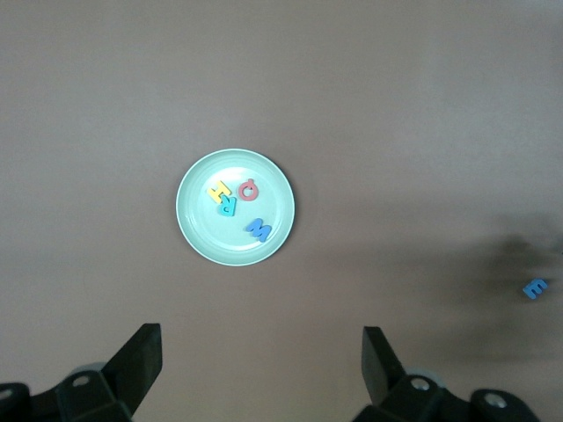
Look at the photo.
Give an estimate of the distance between the point at x=477, y=168 and the point at x=512, y=124. (in inches)
My estimate is 4 inches.
Quick one: depth of the point at x=477, y=168? (in inches)
Estimated at 24 inches.
Report the depth value at the point at x=499, y=227. (in inches)
About 24 inches from the camera.
Quick check: how far is the point at x=452, y=324 from the point at x=499, y=227? (in inches)
Approximately 8 inches.
Estimate the distance between the camera and the point at x=461, y=14. (in inches)
Somewhere near 22 inches.
What is the distance between the camera and the point at x=452, y=324? (in inches)
It's about 25 inches away.
How much distance separates the camera from the point at x=512, y=124? (in inches)
Estimated at 23 inches.
